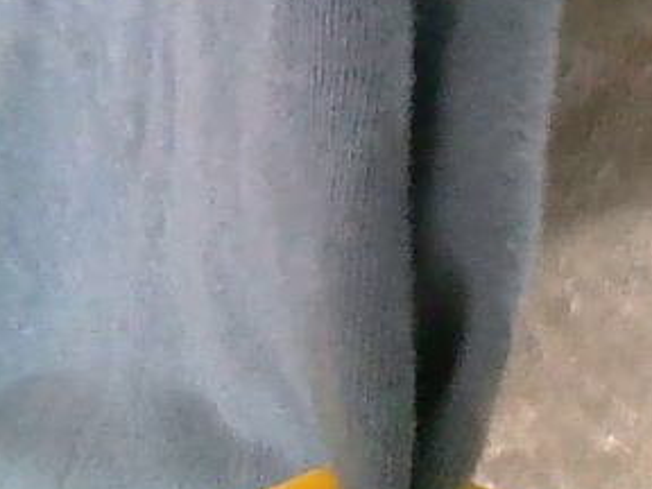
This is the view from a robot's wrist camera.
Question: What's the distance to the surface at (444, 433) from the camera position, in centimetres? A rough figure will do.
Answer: Roughly 8 centimetres.

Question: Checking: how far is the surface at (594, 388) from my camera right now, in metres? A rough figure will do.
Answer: About 0.17 metres from the camera.

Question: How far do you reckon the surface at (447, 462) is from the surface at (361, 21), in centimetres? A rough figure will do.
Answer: 4 centimetres

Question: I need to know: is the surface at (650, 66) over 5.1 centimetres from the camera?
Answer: Yes

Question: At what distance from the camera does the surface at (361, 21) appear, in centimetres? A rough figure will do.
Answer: Depth: 8 centimetres.

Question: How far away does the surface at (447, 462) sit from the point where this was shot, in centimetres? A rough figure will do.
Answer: Around 8 centimetres.

